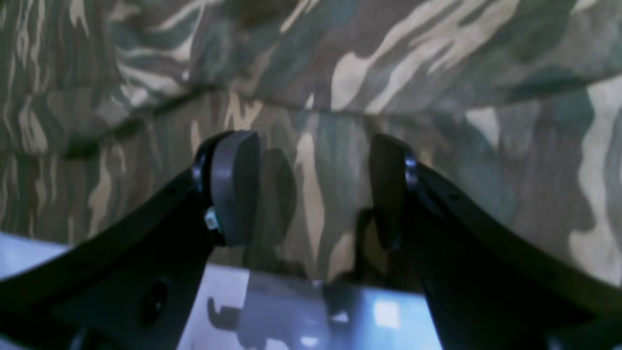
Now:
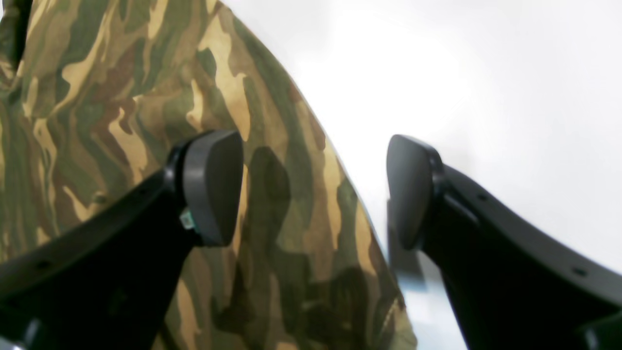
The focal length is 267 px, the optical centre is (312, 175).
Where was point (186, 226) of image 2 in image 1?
on the gripper
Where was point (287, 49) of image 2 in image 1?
out of view
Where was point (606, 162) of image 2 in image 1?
out of view
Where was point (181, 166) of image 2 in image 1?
on the gripper
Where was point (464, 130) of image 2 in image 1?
out of view
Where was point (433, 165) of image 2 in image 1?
moved
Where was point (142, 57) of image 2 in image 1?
out of view
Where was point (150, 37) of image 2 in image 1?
out of view
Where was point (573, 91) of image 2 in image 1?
out of view
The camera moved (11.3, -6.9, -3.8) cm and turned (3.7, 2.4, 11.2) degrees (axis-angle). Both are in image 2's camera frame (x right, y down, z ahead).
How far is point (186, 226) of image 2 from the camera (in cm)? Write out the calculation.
In image 1: it moves with the camera, so can't triangulate
Depth ≈ 7.9 cm
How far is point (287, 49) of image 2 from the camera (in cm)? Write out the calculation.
In image 1: out of view, so can't triangulate
Depth ≈ 12.7 cm
